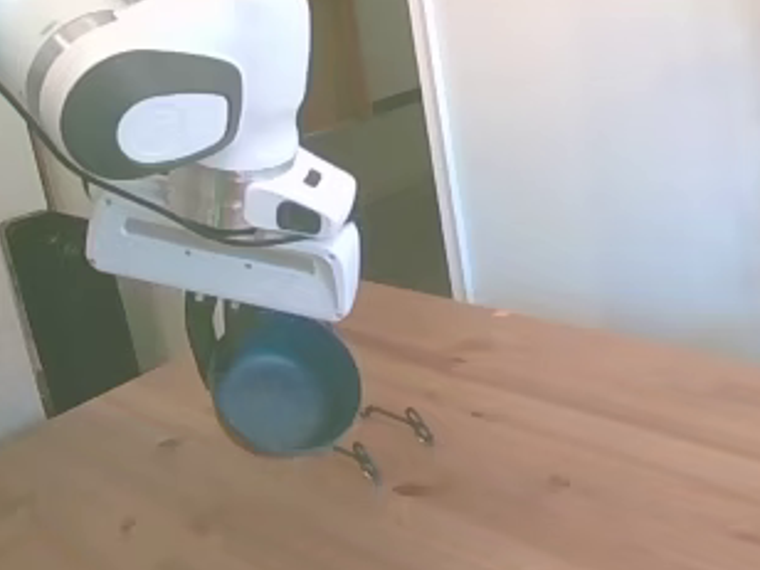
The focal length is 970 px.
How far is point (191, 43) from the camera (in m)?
0.580
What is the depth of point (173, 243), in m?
0.704
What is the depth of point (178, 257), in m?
0.709
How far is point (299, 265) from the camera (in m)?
0.705
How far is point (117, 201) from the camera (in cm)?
69.2
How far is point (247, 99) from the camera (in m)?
0.620
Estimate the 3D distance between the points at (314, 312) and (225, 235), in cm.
8.9
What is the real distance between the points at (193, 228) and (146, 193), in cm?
4.3
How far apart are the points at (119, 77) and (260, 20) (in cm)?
9.5
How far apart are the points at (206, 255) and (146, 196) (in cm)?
5.9
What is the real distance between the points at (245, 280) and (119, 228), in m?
0.097
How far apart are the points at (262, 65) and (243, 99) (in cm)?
2.5
